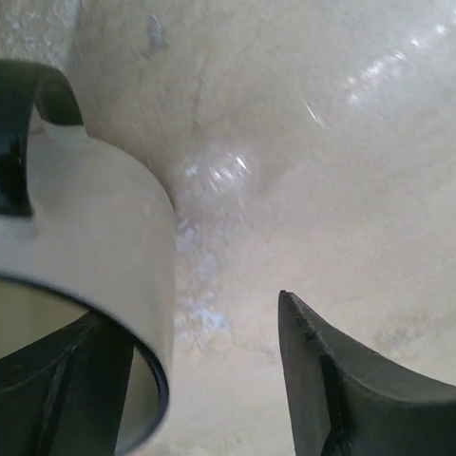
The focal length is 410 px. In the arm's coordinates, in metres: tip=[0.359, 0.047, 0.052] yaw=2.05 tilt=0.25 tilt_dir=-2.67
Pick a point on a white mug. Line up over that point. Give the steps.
White mug: pixel (43, 244)
Going straight down, the gripper lands at: (211, 230)
Gap right in the image ≈ -0.036 m
Gap up in the image ≈ 0.048 m (as if seen from straight overhead; perspective puts the point's pixel below the landing spot)
Image right, in the arm's axes = (cos(yaw), sin(yaw)) = (cos(2.05), sin(2.05)) = (-0.461, 0.887)
Image up, in the arm's axes = (-sin(yaw), cos(yaw)) = (-0.887, -0.461)
Move = gap right · image right + gap up · image up = -0.036 · (-0.461, 0.887) + 0.048 · (-0.887, -0.461) = (-0.026, -0.054) m
New position = tip + move = (0.359, 0.047) + (-0.026, -0.054) = (0.333, -0.007) m
Length of the move = √((-0.026)² + (-0.054)²) = 0.060 m
Lined up to begin with (within 0.02 m)? 0.060 ≥ 0.02, so no
